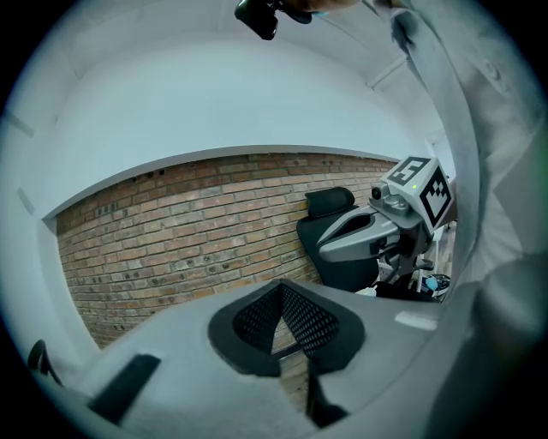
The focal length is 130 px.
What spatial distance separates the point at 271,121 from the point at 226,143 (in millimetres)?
284

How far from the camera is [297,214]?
810mm

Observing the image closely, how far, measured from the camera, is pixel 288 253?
77.4 centimetres

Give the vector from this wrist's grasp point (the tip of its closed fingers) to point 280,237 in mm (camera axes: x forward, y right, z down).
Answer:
(654, 15, 71)

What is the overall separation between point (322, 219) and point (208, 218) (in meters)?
0.642

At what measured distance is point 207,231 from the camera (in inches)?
25.21

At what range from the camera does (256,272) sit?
704mm

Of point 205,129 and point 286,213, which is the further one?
point 286,213

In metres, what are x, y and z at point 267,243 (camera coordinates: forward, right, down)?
(0.737, -0.052, 0.155)

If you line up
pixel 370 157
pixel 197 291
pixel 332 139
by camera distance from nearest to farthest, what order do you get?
pixel 197 291 < pixel 332 139 < pixel 370 157

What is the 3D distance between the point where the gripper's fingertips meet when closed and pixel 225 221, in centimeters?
63.2

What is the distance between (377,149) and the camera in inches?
37.68

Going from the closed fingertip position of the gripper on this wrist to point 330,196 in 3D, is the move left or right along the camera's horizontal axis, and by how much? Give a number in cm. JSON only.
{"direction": "right", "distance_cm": 31.4}

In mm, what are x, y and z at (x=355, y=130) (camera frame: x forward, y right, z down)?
(849, 654, -715)

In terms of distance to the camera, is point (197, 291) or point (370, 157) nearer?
point (197, 291)

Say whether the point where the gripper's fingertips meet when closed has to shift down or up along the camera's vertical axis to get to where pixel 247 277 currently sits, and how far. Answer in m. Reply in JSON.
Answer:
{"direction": "down", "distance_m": 0.289}

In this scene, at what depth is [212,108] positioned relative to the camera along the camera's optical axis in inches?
20.52

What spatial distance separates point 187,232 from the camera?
606 millimetres

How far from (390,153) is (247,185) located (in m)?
1.575

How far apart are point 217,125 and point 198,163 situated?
0.788 feet

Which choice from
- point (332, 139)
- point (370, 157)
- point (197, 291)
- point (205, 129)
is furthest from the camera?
point (370, 157)

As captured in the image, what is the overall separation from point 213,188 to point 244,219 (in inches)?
9.75

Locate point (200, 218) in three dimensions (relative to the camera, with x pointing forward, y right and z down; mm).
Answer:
(633, -406, 5)

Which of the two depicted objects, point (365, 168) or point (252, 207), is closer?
point (252, 207)

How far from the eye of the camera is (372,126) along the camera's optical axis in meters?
0.948

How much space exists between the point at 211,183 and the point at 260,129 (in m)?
0.398

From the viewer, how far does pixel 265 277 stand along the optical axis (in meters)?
0.716
